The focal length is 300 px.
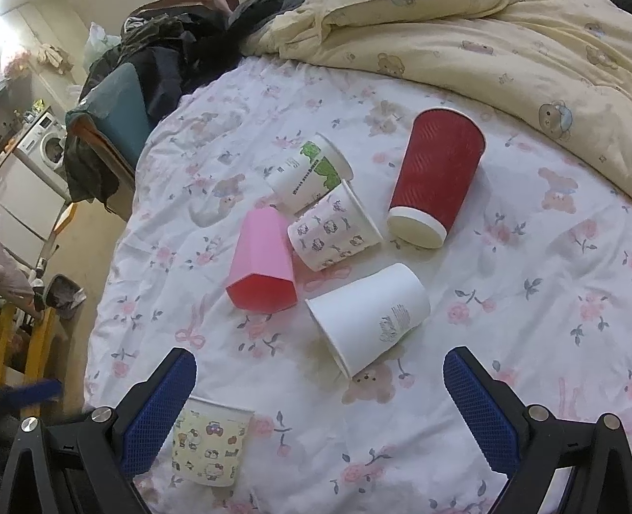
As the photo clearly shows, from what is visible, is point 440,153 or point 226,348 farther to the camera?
point 226,348

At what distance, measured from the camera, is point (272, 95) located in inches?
21.08

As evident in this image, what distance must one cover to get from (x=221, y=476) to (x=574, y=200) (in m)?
0.424

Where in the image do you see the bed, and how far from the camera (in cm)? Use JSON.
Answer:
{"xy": [552, 282], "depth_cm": 20.8}

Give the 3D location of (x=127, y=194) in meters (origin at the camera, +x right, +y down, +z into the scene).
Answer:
(-0.641, -0.217, 0.867)

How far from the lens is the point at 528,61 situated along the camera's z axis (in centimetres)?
29.2

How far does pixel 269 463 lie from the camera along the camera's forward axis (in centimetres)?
20.7

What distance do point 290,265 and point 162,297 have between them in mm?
193

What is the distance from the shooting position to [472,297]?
23.8cm

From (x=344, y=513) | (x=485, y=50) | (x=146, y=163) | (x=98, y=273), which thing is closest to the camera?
(x=344, y=513)

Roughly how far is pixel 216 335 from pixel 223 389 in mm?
59

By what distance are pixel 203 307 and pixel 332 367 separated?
0.535ft

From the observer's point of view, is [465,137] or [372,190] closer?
[465,137]

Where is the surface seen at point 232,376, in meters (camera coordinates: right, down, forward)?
(-0.082, 0.115, 0.269)

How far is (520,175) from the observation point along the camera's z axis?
0.892ft

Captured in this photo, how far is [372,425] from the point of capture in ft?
0.666

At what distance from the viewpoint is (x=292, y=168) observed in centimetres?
31.7

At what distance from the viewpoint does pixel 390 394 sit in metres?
0.215
